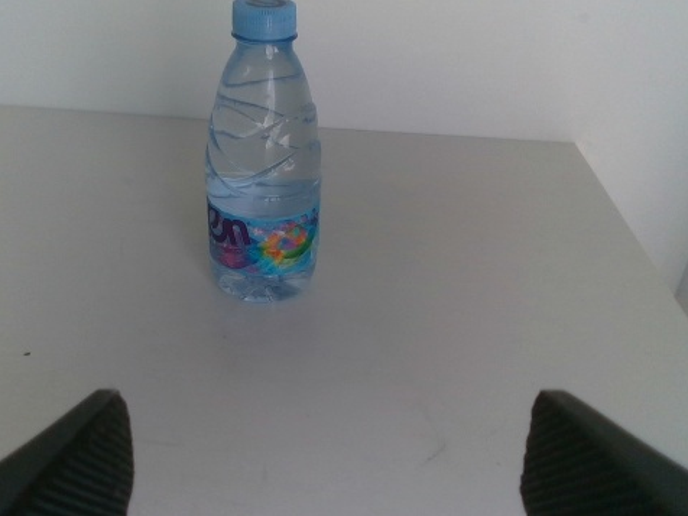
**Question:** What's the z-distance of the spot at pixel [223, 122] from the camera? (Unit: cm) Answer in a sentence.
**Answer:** The depth of the spot at pixel [223, 122] is 33.7 cm.

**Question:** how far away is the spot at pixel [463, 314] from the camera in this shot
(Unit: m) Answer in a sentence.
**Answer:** The spot at pixel [463, 314] has a depth from the camera of 0.397 m.

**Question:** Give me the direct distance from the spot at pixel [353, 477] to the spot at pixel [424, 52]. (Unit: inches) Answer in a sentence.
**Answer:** From the spot at pixel [353, 477] to the spot at pixel [424, 52] it is 16.7 in.

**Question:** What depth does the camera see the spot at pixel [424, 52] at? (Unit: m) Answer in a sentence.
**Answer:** The spot at pixel [424, 52] is at a depth of 0.596 m.

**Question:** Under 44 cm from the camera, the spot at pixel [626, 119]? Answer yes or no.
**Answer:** no

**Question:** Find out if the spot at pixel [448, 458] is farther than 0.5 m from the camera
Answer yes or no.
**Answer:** no

